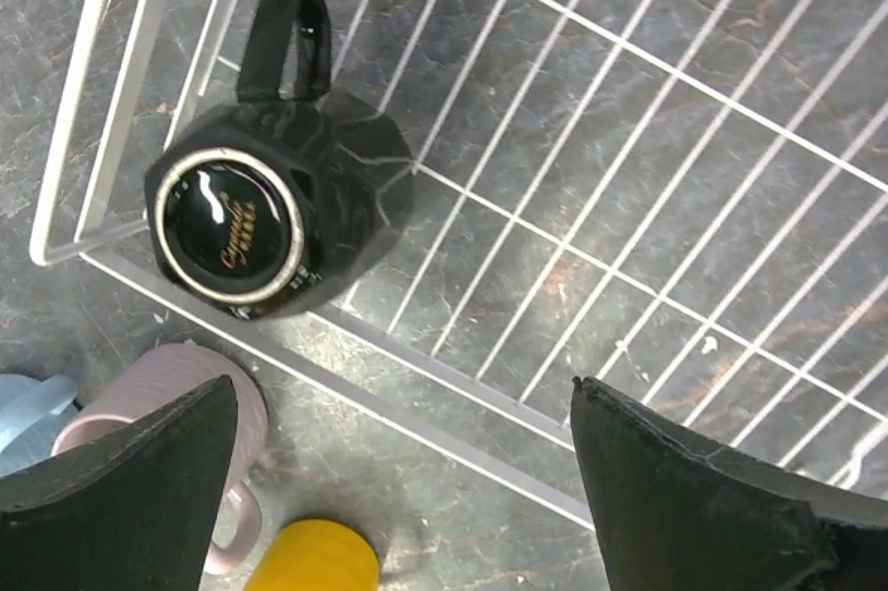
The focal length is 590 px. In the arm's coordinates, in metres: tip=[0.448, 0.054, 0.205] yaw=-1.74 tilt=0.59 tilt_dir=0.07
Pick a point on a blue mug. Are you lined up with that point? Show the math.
Blue mug: at (0, 427)
Going straight down, the gripper lands at: (456, 255)
Offset right in the image: about -0.254 m
Offset up in the image: about -0.094 m
Image right, in the arm's axes = (cos(yaw), sin(yaw)) = (cos(-1.74), sin(-1.74)) = (-0.168, -0.986)
Image up, in the arm's axes = (-sin(yaw), cos(yaw)) = (0.986, -0.168)
Move = offset right * image right + offset up * image up = -0.254 * (-0.168, -0.986) + (-0.094) * (0.986, -0.168) = (-0.050, 0.266) m
New position = tip + move = (0.448, 0.054) + (-0.050, 0.266) = (0.398, 0.320) m
Distance to move = sqrt((-0.050)^2 + 0.266^2) = 0.271 m
Lined up (within 0.02 m)? 0.271 >= 0.02, so no
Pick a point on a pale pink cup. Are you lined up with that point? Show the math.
Pale pink cup: at (166, 371)
Going straight down, the gripper lands at: (456, 255)
Offset right in the image: about -0.165 m
Offset up in the image: about -0.068 m
Image right, in the arm's axes = (cos(yaw), sin(yaw)) = (cos(-1.74), sin(-1.74)) = (-0.168, -0.986)
Image up, in the arm's axes = (-sin(yaw), cos(yaw)) = (0.986, -0.168)
Move = offset right * image right + offset up * image up = -0.165 * (-0.168, -0.986) + (-0.068) * (0.986, -0.168) = (-0.039, 0.174) m
New position = tip + move = (0.448, 0.054) + (-0.039, 0.174) = (0.409, 0.228) m
Distance to move = sqrt((-0.039)^2 + 0.174^2) = 0.178 m
Lined up (within 0.02 m)? 0.178 >= 0.02, so no
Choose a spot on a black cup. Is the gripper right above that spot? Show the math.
Black cup: at (277, 199)
Going straight down, the gripper lands at: (456, 255)
Offset right in the image: about -0.042 m
Offset up in the image: about 0.046 m
Image right, in the arm's axes = (cos(yaw), sin(yaw)) = (cos(-1.74), sin(-1.74)) = (-0.168, -0.986)
Image up, in the arm's axes = (-sin(yaw), cos(yaw)) = (0.986, -0.168)
Move = offset right * image right + offset up * image up = -0.042 * (-0.168, -0.986) + 0.046 * (0.986, -0.168) = (0.052, 0.034) m
New position = tip + move = (0.448, 0.054) + (0.052, 0.034) = (0.500, 0.088) m
Distance to move = sqrt(0.052^2 + 0.034^2) = 0.062 m
Lined up (within 0.02 m)? 0.062 >= 0.02, so no
